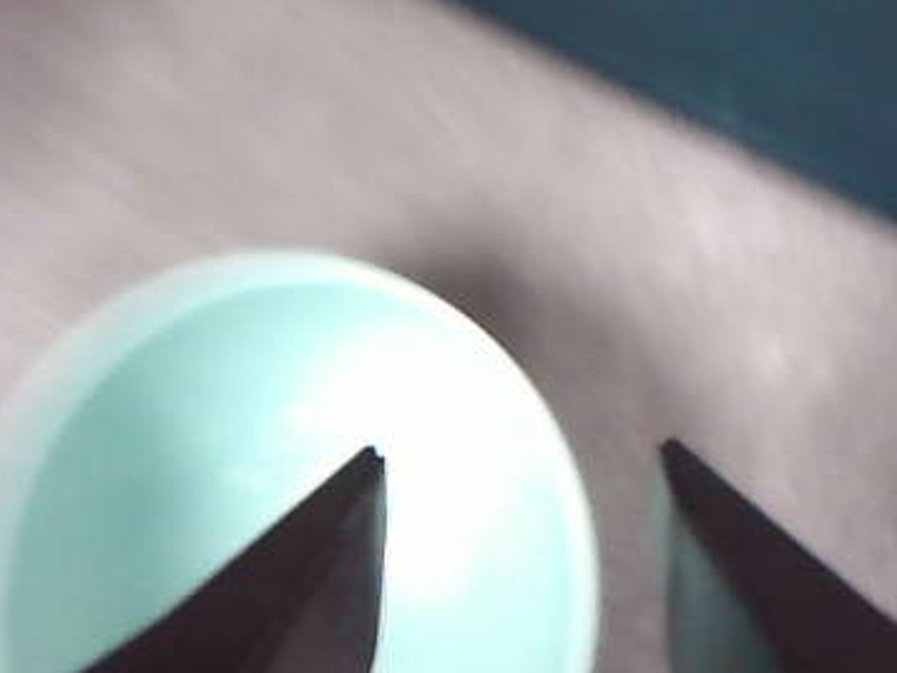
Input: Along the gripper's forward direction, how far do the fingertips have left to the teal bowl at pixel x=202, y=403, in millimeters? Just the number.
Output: 108
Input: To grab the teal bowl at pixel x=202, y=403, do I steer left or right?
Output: left
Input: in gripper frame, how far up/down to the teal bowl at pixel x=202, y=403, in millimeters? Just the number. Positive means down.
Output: 55
